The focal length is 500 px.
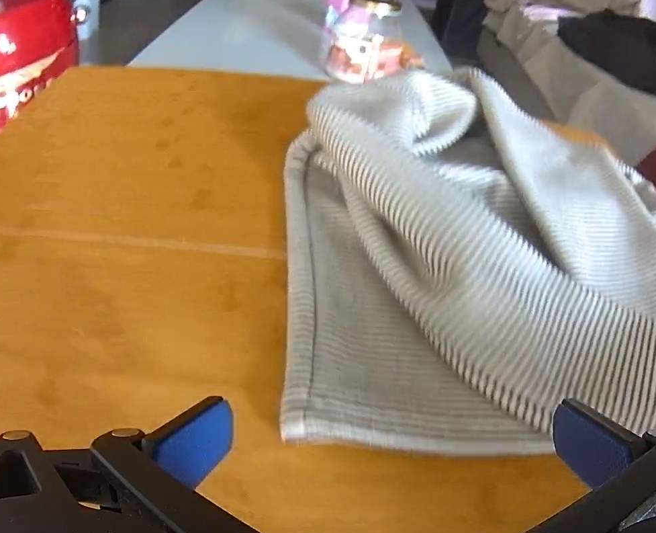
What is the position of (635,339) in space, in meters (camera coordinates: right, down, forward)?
(0.159, 0.038, 0.225)

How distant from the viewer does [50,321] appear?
0.729 feet

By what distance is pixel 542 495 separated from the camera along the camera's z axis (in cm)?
18.6

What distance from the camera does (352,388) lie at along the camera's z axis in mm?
207

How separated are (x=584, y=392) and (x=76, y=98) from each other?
45.1cm

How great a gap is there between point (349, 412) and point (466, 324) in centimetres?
6.4

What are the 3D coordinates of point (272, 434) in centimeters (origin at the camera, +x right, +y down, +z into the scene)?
(-2.4, 6.8, 19.7)

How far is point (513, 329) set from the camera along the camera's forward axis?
0.699 feet

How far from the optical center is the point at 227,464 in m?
0.184

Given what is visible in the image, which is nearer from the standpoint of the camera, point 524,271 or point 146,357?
point 146,357

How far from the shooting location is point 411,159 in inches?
10.37

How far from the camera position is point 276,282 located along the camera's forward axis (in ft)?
0.865

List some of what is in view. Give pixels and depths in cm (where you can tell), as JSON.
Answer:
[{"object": "glass jar", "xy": [362, 37]}, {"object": "round wooden table", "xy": [74, 274], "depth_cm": 24.7}]

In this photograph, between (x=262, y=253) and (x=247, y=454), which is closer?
(x=247, y=454)

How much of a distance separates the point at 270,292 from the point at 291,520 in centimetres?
12.0

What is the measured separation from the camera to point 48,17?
589 millimetres

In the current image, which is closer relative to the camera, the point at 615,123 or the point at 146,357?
the point at 146,357

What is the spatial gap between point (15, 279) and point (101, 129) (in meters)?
0.170
